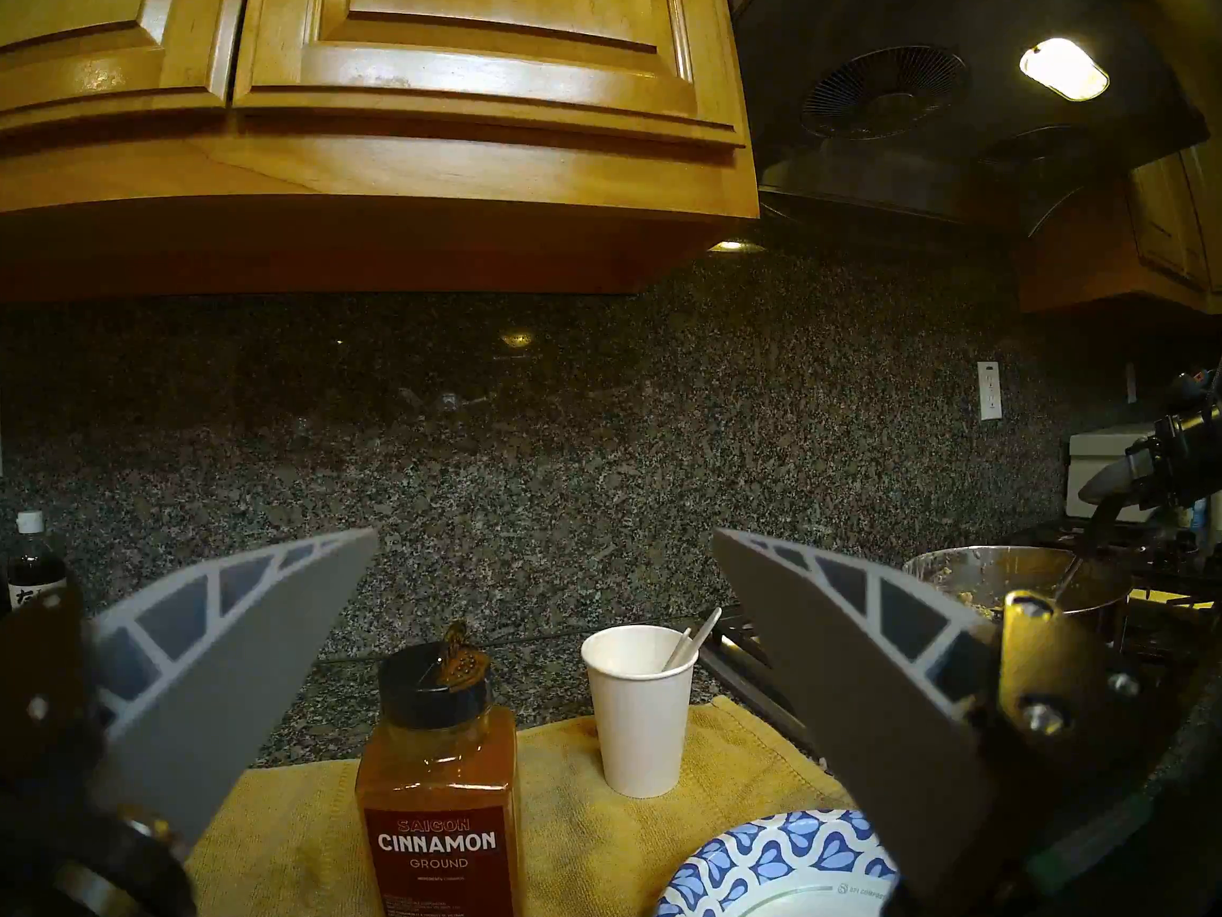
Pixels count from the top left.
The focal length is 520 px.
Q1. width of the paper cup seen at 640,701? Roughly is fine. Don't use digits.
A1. Seven centimetres

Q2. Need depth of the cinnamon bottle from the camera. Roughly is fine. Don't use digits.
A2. Twenty-one centimetres

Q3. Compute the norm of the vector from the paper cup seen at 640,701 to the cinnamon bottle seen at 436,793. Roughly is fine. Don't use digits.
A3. Eighteen centimetres

